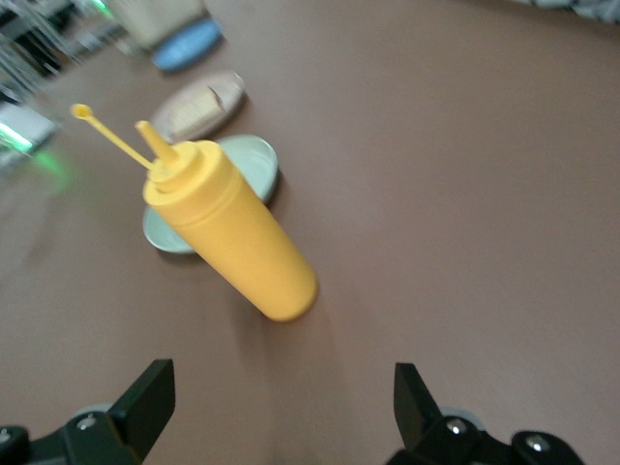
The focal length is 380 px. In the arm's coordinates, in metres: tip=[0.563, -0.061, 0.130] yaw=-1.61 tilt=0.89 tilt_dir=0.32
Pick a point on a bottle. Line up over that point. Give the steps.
Bottle: pixel (195, 188)
Spot straight below the gripper: (372, 432)
Error right in the picture ≈ -0.050 m
Error up in the picture ≈ 0.107 m
Picture right, in the arm's axes = (cos(yaw), sin(yaw)) = (cos(-1.61), sin(-1.61)) = (-0.039, -0.999)
Picture up, in the arm's axes = (-sin(yaw), cos(yaw)) = (0.999, -0.039)
Move = error right × picture right + error up × picture up = -0.050 × (-0.039, -0.999) + 0.107 × (0.999, -0.039) = (0.109, 0.046) m
Goal = tip + move = (0.563, -0.061) + (0.109, 0.046) = (0.672, -0.015) m
Length of the move = √(0.109² + 0.046²) = 0.118 m
Lined up to begin with (within 0.02 m)? 0.118 ≥ 0.02, so no
